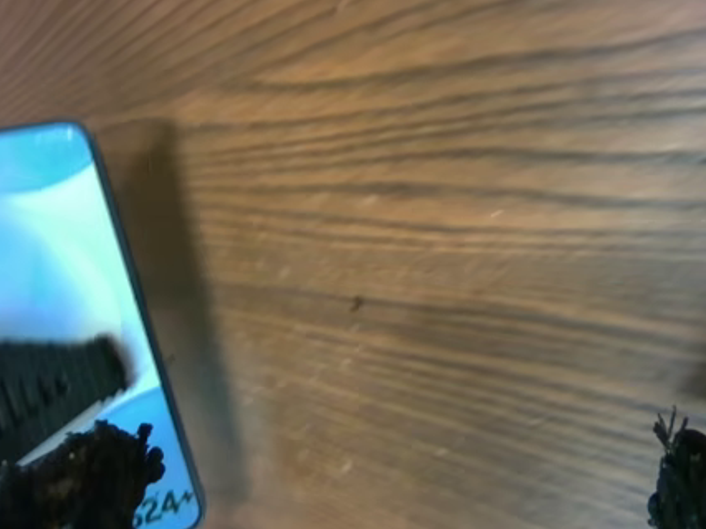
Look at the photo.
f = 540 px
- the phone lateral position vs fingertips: left by 12.7 centimetres
